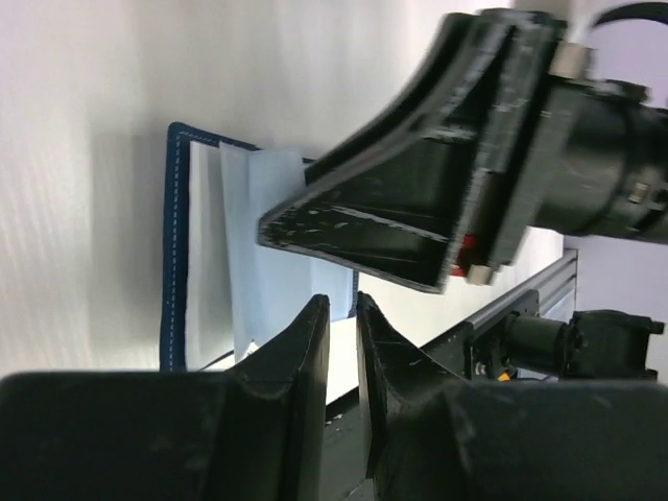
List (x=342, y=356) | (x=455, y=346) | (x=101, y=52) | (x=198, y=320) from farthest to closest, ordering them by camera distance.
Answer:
1. (x=455, y=346)
2. (x=342, y=356)
3. (x=198, y=320)
4. (x=101, y=52)

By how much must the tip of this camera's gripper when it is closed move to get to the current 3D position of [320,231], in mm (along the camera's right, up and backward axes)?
(-8, 27, -19)

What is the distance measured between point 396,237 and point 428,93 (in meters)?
0.06

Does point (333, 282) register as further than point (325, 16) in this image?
No

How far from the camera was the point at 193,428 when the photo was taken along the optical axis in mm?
31

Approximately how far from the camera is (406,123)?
0.15 metres

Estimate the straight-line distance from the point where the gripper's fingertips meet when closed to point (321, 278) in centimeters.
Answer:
7.1

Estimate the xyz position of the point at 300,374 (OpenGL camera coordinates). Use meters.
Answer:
(-0.007, -0.023, -0.077)

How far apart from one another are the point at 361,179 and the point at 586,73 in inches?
3.12

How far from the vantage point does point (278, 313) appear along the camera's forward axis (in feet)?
0.72

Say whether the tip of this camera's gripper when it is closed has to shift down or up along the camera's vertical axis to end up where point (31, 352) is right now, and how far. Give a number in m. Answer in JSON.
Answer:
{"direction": "down", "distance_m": 0.020}

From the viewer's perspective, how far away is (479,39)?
127 mm

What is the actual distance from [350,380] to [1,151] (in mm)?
239

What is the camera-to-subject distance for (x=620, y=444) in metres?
0.03

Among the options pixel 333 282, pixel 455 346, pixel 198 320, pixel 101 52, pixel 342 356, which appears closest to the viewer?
pixel 101 52

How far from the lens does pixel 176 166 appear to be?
18.8cm

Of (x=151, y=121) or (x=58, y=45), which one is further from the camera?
(x=151, y=121)

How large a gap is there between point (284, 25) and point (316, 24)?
0.086ft

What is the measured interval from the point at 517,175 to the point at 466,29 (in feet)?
0.22

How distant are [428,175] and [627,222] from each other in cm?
8.4

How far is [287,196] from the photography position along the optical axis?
190 mm

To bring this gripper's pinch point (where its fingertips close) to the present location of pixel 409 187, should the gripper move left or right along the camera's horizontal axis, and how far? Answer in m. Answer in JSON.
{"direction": "right", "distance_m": 0.026}

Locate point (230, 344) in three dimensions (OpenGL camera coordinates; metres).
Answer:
(-0.059, -0.051, -0.219)

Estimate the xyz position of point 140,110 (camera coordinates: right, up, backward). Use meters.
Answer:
(-0.087, 0.062, -0.177)

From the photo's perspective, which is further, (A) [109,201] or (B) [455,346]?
(B) [455,346]

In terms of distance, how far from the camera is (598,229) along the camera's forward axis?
0.17 meters

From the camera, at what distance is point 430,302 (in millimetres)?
372
